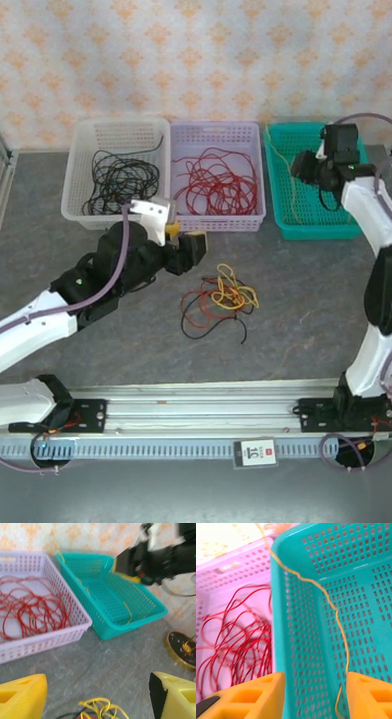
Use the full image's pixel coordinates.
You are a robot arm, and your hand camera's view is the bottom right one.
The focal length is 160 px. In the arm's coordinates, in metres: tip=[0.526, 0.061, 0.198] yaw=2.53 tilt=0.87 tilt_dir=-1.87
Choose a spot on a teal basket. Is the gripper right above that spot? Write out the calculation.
Teal basket: at (305, 625)
Spot straight below the gripper: (354, 679)
Gap right in the picture ≈ -0.060 m
Gap up in the picture ≈ 0.079 m
Picture right, in the arm's axes = (cos(yaw), sin(yaw)) = (cos(2.53), sin(2.53)) = (-0.819, 0.574)
Picture up, in the arm's axes = (-sin(yaw), cos(yaw)) = (-0.574, -0.819)
Move = gap right · picture right + gap up · picture up = -0.060 · (-0.819, 0.574) + 0.079 · (-0.574, -0.819) = (0.004, -0.099) m
Target = tip + move = (0.526, 0.061) + (0.004, -0.099) = (0.530, -0.038) m
Length of the move = √(0.004² + (-0.099)²) = 0.099 m
Lined up (within 0.02 m)? 0.099 ≥ 0.02, so no
